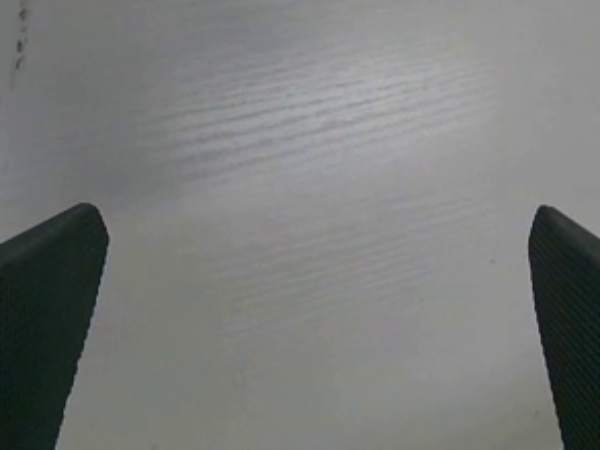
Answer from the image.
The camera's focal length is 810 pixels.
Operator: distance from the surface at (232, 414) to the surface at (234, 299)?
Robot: 54 mm
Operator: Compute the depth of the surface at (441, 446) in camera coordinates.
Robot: 406 mm
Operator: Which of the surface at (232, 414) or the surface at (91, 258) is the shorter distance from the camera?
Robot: The surface at (91, 258)
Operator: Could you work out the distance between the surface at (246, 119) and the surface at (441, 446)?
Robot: 220 mm
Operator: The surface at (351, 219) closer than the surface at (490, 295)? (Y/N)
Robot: Y
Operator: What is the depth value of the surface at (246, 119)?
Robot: 263 mm
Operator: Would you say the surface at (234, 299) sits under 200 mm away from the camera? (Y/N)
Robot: N
